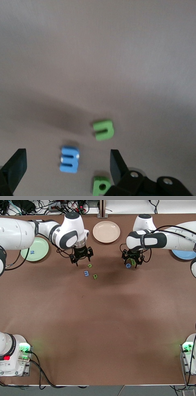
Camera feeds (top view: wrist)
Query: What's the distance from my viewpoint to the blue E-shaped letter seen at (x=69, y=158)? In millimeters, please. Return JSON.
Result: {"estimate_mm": 211}
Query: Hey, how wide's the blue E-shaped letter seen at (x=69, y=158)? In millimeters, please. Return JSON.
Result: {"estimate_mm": 24}
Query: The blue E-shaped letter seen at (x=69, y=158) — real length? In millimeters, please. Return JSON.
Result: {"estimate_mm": 37}
